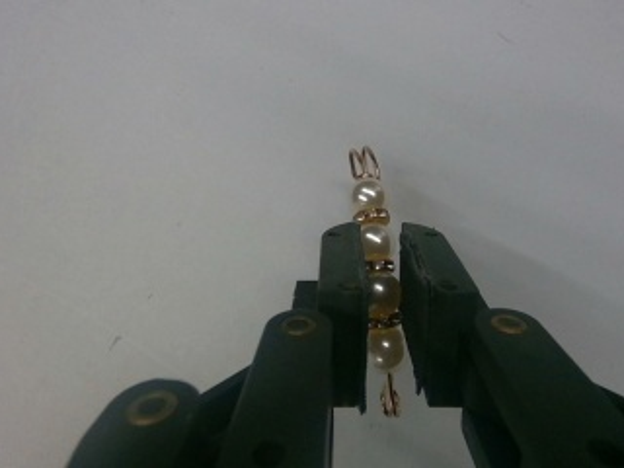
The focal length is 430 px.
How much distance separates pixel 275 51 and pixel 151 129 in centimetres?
5.8

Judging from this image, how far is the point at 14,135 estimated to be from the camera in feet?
0.60

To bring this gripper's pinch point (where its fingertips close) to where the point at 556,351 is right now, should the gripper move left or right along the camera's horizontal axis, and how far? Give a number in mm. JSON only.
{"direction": "right", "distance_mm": 20}

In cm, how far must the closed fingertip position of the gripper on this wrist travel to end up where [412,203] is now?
4.0

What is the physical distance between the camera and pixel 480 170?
141 mm

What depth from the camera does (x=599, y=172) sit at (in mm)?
132

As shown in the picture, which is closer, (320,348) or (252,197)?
(320,348)

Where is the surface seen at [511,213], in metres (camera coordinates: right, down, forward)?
(0.066, -0.007, 0.135)

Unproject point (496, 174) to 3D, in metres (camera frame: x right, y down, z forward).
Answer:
(0.063, -0.020, 0.139)

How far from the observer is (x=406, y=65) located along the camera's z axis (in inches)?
6.10

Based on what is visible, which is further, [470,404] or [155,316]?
[155,316]

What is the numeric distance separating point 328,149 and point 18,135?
0.13 metres

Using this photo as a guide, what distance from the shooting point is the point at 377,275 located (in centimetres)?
9.9

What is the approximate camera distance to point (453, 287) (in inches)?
2.99

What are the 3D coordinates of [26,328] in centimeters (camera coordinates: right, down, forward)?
(-10.4, 3.5, 16.2)

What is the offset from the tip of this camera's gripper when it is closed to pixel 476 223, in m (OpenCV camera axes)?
(0.038, -0.010, 0.026)

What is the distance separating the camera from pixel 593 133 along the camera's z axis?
13.6 centimetres

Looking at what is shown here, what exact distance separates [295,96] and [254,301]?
78mm

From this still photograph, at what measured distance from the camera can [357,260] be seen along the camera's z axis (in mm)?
87

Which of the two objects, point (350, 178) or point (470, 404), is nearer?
point (470, 404)

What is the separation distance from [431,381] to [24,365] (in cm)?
15.0

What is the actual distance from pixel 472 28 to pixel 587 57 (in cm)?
4.2

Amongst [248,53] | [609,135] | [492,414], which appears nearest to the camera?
[492,414]

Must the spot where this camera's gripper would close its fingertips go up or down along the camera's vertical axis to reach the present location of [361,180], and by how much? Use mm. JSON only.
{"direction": "up", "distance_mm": 22}

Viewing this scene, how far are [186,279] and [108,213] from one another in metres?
0.04

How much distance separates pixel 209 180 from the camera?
16.0 centimetres

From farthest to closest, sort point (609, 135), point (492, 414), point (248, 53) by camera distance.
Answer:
1. point (248, 53)
2. point (609, 135)
3. point (492, 414)
